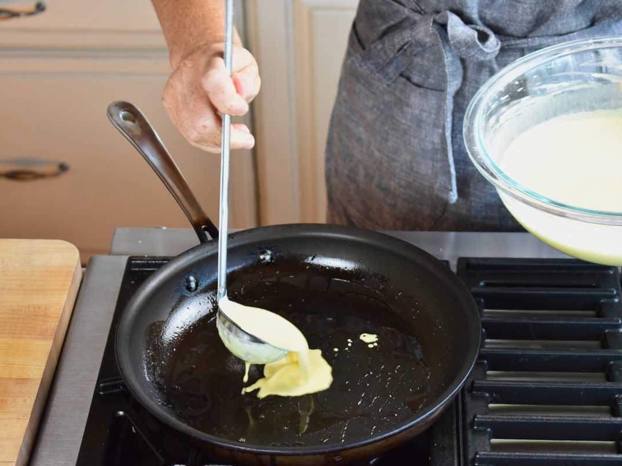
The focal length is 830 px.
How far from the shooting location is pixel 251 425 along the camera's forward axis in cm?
71

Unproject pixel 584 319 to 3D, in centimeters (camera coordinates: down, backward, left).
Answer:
(8, -80, -27)

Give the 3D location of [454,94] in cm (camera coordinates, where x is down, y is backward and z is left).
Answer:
(-17, -103, -18)

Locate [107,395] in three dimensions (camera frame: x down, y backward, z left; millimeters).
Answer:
(145, -745, 182)

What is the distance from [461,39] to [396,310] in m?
0.33

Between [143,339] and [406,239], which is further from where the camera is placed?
[406,239]

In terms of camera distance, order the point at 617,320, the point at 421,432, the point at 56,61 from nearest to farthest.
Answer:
the point at 421,432, the point at 617,320, the point at 56,61

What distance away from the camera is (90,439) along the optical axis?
70cm

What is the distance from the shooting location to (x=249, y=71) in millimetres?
856

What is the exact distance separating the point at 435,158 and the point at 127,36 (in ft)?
2.74

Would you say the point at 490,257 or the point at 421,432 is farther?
the point at 490,257

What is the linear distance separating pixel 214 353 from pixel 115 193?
3.76ft

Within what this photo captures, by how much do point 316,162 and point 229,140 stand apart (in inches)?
40.8

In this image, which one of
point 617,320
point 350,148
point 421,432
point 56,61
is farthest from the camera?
point 56,61

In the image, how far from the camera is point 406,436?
638 millimetres

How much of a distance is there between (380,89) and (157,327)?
0.45m

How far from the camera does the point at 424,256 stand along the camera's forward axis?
32.6 inches

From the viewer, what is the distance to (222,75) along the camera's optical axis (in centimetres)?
79

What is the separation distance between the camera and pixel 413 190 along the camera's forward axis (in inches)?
43.2

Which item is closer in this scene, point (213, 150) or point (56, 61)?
point (213, 150)

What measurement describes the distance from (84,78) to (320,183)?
55 centimetres

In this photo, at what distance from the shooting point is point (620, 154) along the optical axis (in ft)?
2.61

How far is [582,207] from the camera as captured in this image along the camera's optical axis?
70cm
